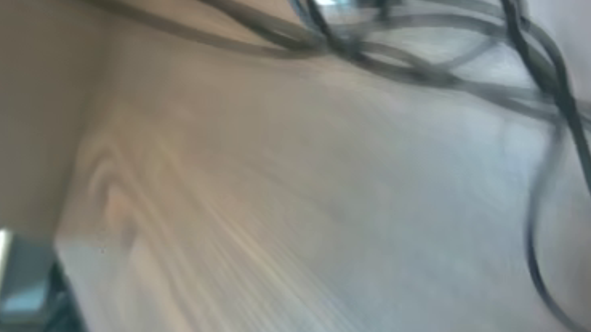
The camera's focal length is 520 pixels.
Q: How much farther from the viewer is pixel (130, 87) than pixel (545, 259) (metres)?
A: 0.465
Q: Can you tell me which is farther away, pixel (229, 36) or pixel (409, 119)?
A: pixel (229, 36)
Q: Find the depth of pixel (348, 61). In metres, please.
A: 0.353
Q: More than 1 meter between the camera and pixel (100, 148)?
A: No
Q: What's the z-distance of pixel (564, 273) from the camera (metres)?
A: 0.221
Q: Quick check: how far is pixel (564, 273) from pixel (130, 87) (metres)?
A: 0.599
